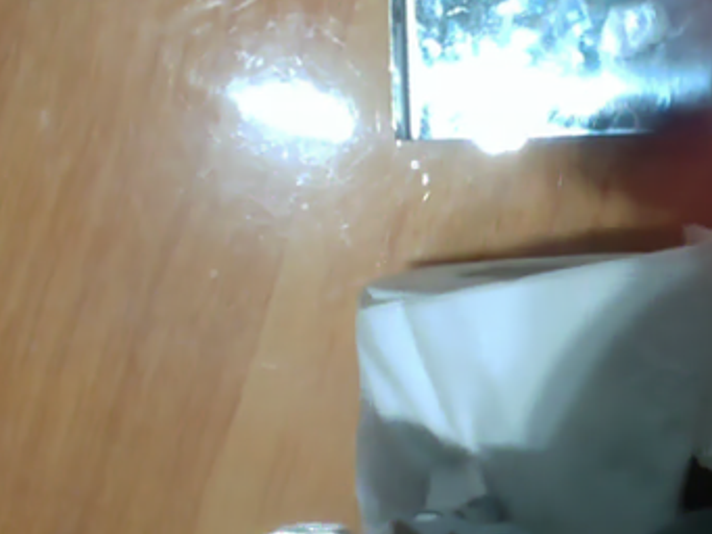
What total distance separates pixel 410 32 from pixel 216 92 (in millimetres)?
64

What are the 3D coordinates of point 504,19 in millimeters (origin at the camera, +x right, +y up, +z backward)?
(46, 76, -289)

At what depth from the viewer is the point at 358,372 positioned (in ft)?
1.016

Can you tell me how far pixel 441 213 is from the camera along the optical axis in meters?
0.300

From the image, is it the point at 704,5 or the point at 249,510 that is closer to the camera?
the point at 704,5

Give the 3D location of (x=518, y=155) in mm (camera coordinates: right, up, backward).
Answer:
(51, 35, -296)

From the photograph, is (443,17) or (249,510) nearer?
(443,17)

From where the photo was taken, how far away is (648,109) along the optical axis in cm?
29.0

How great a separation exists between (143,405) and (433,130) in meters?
0.131

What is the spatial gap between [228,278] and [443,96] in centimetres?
9.0

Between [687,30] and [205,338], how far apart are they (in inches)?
7.12

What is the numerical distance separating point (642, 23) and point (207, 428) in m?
0.190

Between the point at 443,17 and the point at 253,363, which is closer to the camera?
the point at 443,17

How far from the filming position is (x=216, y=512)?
320mm

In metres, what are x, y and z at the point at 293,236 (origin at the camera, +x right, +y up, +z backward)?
(-0.020, 0.010, -0.306)

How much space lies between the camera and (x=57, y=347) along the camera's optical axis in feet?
1.039

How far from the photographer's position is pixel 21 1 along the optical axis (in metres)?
0.303

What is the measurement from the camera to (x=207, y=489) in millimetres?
319

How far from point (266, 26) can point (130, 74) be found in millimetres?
45

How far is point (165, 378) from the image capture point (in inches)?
12.41

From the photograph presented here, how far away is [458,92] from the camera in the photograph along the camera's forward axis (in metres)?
0.294
